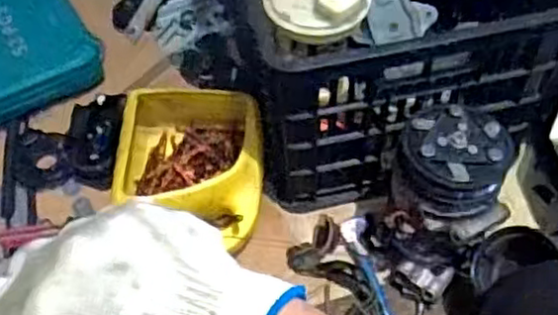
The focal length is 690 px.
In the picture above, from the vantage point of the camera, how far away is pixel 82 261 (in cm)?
28.8

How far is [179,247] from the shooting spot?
0.303m

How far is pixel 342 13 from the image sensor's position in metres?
0.759

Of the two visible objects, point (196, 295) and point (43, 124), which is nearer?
point (196, 295)

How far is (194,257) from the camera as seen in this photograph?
11.86 inches

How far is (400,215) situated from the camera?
2.502 feet

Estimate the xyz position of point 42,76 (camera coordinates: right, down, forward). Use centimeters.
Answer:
(-34.8, -11.8, 101.3)

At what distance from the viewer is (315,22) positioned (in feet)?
2.509

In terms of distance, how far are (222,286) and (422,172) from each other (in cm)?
45.6

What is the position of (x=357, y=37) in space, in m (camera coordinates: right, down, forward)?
(0.101, -0.154, 0.889)

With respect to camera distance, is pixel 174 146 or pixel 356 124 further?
pixel 174 146

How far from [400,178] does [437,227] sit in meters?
0.066

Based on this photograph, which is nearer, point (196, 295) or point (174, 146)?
point (196, 295)

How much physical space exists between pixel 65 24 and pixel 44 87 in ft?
0.363

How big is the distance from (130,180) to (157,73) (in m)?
0.227

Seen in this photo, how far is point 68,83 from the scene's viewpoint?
102.5cm

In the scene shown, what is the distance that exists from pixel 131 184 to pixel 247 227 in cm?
18.3

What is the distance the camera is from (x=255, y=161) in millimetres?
837

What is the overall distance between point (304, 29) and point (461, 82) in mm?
183

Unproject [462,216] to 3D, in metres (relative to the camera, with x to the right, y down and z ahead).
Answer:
(0.195, 0.063, 0.736)

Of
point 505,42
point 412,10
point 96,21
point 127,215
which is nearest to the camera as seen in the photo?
point 127,215

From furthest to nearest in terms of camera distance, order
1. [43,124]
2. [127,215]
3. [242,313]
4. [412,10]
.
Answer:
1. [43,124]
2. [412,10]
3. [127,215]
4. [242,313]

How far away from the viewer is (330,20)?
2.495 feet
